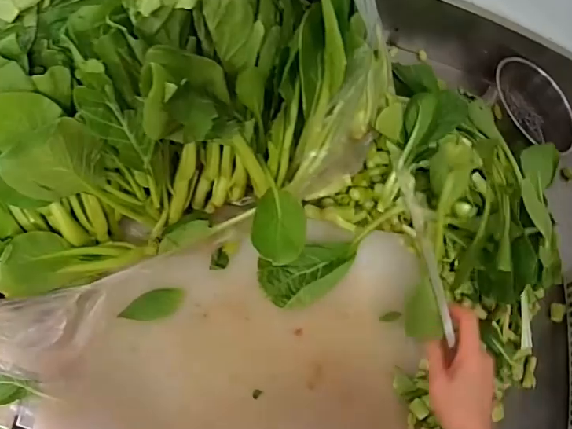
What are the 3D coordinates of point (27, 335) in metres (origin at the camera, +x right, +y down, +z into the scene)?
(-0.276, 0.135, 0.459)

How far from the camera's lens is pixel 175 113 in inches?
16.32

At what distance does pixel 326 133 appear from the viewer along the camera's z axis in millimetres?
502

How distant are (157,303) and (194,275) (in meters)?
0.05

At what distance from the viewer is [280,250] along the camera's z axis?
18.47 inches

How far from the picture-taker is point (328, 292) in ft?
1.90

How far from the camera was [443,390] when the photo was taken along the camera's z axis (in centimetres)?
42.6

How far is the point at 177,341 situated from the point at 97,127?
0.837ft

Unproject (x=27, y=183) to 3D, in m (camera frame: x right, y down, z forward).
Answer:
(-0.240, -0.032, 0.407)

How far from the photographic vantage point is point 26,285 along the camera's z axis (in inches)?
17.15

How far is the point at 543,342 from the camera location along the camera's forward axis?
2.138 feet

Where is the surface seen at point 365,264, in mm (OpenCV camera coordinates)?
(102, 60, 605)

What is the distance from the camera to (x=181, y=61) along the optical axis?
1.348ft

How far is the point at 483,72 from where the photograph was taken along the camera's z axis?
859 millimetres
